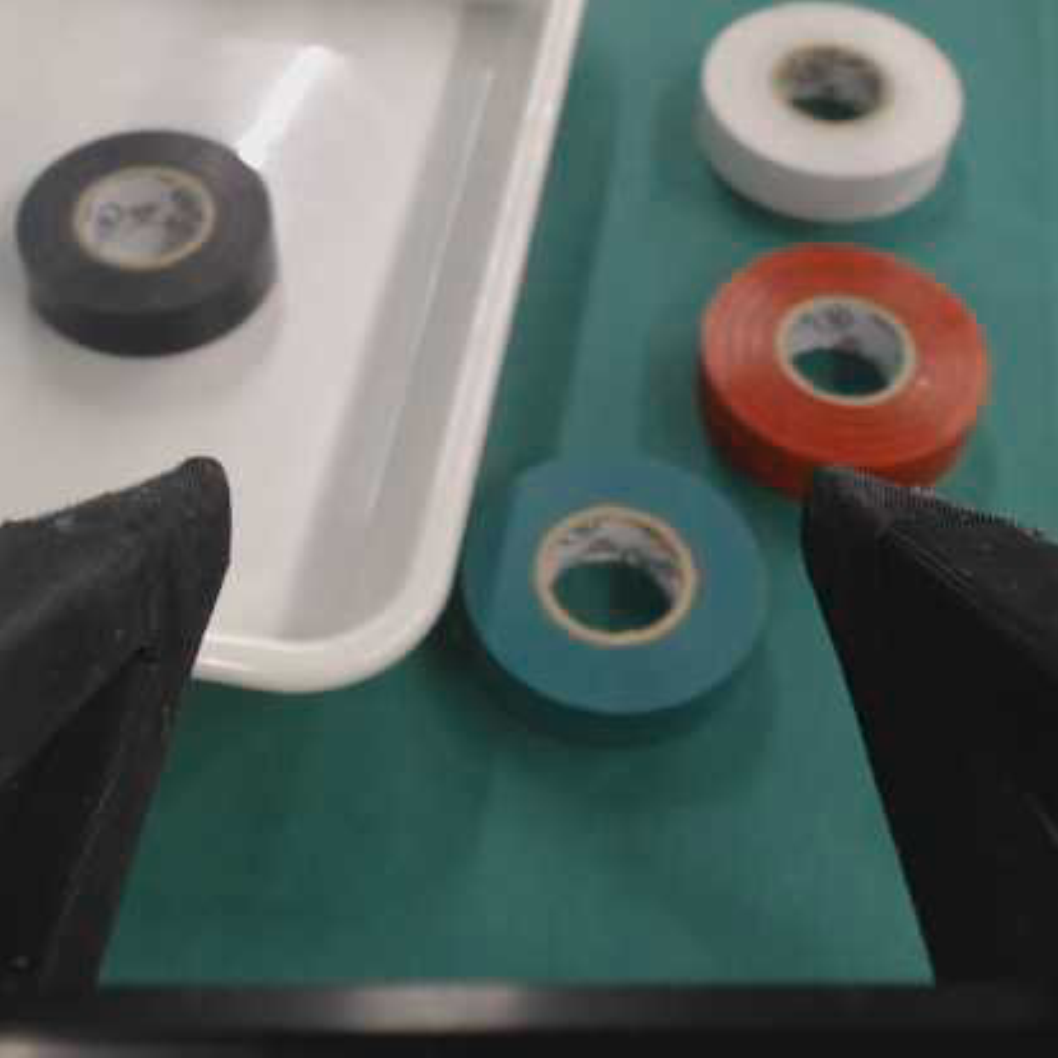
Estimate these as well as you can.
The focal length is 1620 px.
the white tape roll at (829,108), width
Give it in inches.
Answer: 2.9 inches
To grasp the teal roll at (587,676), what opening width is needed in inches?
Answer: 2.7 inches
